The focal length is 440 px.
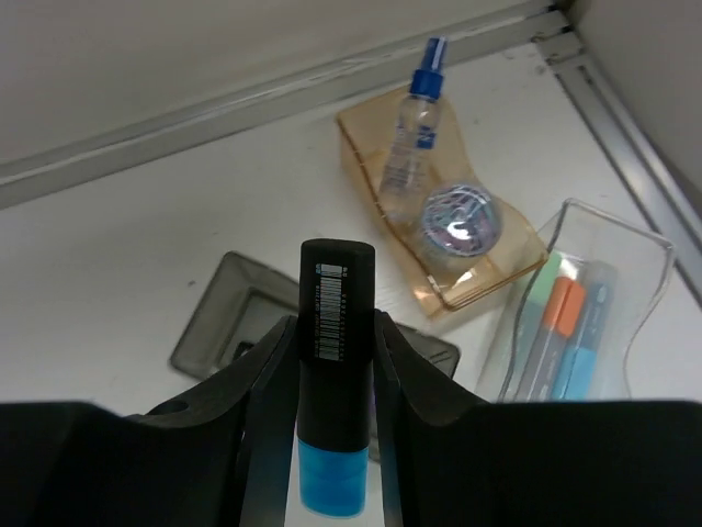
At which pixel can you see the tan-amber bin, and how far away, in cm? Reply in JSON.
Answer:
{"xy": [516, 261], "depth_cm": 28.5}

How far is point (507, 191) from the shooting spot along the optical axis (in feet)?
1.206

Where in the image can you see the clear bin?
(647, 258)

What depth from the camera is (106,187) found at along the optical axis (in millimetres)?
354

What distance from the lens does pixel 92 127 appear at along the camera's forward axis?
14.48 inches

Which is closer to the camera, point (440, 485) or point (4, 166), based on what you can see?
point (440, 485)

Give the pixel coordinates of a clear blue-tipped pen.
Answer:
(411, 132)

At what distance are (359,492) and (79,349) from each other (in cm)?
26.0

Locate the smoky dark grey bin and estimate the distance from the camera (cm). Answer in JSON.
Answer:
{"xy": [225, 318], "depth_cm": 30.7}

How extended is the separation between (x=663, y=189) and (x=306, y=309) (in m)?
0.405

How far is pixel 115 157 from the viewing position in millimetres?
366

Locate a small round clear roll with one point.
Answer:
(461, 220)

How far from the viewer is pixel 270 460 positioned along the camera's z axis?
0.085m

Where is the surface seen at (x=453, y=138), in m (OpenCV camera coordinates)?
(0.075, -0.096, 0.325)

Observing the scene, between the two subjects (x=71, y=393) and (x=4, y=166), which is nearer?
(x=71, y=393)

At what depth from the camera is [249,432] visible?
0.070 metres

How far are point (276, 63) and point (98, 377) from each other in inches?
11.70

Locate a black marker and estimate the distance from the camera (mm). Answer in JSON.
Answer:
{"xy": [337, 288], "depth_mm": 130}

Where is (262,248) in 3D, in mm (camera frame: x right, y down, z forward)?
(-72, -14, 344)

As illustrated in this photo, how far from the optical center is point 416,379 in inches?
3.47

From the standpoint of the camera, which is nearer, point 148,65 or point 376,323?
point 376,323

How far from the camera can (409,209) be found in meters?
0.323

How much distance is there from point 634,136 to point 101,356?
1.643 ft
